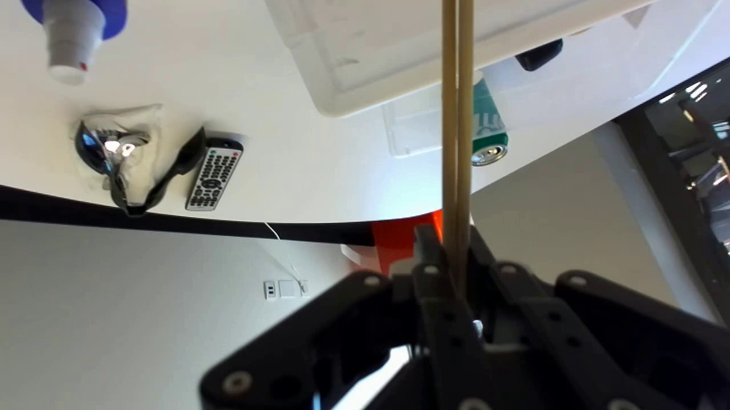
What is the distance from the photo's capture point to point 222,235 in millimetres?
2564

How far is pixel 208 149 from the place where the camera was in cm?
57.7

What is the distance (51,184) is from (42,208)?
172.8cm

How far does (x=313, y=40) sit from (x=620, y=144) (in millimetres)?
3087

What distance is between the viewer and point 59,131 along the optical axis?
0.52m

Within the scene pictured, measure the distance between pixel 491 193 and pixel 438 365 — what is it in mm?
2054

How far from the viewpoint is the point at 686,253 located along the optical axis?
8.745 ft

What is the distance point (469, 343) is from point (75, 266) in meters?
2.26

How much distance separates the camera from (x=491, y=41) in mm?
354

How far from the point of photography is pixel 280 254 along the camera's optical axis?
2849 millimetres

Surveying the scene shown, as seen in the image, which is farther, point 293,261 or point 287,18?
point 293,261

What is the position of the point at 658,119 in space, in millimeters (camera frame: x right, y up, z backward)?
(1940, 584, -2799)

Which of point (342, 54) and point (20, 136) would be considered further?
point (20, 136)

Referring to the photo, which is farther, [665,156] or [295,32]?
[665,156]

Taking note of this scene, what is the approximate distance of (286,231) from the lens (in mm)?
2976

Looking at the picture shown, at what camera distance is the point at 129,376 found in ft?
6.09

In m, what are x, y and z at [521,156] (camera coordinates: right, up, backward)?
(0.320, 0.105, -0.874)

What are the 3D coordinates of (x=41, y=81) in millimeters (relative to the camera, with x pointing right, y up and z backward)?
(-345, 133, -443)

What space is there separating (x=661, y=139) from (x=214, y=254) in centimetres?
295.5

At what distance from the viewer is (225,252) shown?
8.306ft

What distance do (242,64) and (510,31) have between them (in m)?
0.29

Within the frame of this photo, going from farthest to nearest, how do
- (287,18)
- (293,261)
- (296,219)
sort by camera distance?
(293,261) → (296,219) → (287,18)

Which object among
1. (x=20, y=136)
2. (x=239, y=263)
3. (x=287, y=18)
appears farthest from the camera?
(x=239, y=263)
